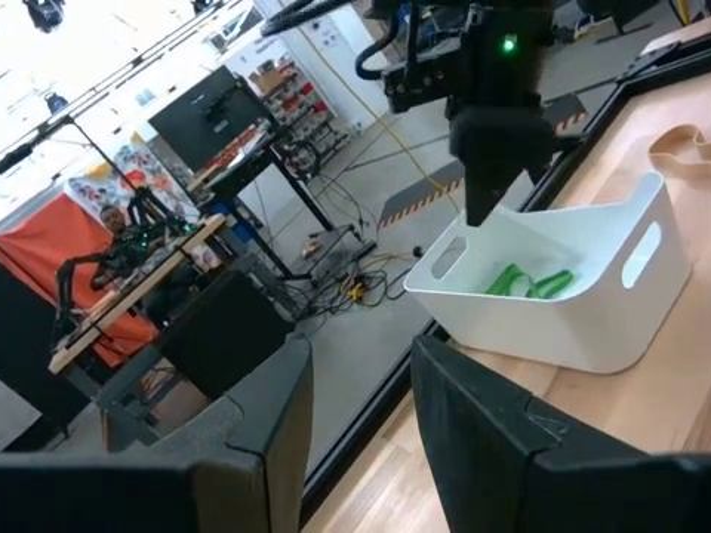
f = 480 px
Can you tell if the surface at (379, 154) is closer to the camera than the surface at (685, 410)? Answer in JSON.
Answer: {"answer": false}
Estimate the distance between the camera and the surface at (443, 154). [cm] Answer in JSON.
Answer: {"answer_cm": 379}
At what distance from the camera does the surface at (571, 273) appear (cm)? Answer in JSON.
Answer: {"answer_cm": 45}
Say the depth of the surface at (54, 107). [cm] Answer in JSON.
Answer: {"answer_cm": 362}
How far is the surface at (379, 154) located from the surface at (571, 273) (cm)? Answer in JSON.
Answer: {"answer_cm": 454}
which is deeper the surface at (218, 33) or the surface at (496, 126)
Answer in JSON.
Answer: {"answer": "surface at (218, 33)"}
